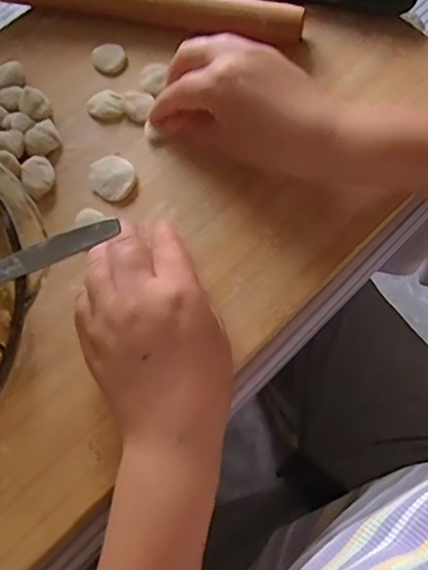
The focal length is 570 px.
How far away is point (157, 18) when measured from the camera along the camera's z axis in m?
0.42

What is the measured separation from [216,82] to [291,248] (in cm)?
11.2

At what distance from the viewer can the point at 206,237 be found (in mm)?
374

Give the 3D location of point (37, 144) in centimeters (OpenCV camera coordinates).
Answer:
(-11.9, -9.5, 39.6)

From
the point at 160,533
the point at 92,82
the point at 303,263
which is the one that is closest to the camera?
the point at 160,533

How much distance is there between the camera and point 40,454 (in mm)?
335

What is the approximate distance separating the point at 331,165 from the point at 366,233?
5.1 centimetres

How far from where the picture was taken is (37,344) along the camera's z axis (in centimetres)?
35.6

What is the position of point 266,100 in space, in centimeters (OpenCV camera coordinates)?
(3.0, -10.7, 33.0)

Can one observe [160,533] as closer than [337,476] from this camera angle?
Yes

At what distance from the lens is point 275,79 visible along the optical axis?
1.114 feet

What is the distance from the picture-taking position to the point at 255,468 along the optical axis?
101.8 centimetres

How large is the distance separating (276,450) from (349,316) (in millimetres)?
528

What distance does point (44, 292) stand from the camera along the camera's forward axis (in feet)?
1.20

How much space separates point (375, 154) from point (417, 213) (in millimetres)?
50

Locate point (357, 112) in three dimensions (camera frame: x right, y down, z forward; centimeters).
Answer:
(8.4, -10.1, 33.2)

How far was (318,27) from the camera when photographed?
427 mm

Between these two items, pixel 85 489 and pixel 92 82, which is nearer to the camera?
pixel 85 489

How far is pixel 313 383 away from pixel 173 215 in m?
0.27

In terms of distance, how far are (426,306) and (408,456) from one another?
69.3cm

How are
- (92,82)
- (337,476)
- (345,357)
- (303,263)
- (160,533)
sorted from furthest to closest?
(345,357)
(337,476)
(92,82)
(303,263)
(160,533)

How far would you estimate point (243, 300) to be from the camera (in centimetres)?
35.7
